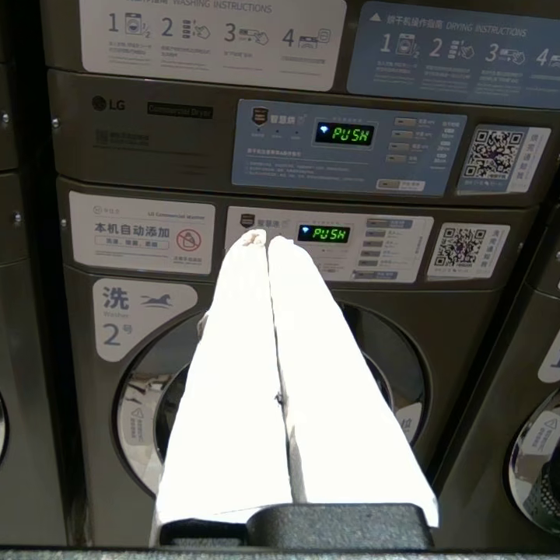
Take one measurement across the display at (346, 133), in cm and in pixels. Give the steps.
Physical span ~ 6.8 cm
Opposite edges: (316, 132), (373, 135)
Span in the image = sqrt((373 - 316)**2 + (135 - 132)**2) = 57 px
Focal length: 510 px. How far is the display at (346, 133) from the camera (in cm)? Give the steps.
Distance = focal length * physical span / span in the image = 510 * 6.8 / 57 = 60.8 cm
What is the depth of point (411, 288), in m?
0.725
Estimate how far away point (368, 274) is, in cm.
70.3
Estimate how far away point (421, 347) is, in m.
0.790
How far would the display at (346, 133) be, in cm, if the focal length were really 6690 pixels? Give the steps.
Distance = focal length * physical span / span in the image = 6690 * 6.8 / 57 = 798.1 cm
